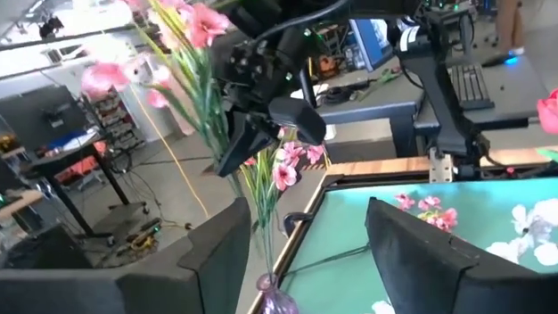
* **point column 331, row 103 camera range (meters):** 1.14
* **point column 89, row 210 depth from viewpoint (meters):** 3.55
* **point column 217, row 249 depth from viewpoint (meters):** 0.07
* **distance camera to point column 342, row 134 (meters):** 3.23
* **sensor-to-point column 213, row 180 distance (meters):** 3.43
